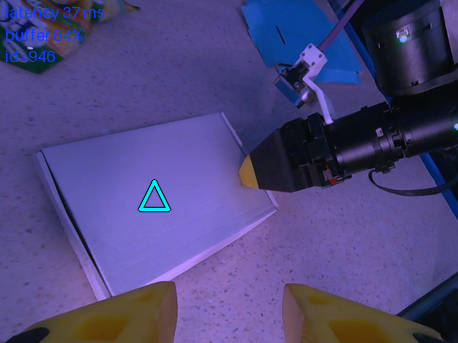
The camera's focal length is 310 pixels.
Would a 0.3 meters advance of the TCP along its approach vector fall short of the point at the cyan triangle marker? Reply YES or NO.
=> NO
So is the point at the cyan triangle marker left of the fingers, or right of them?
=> left
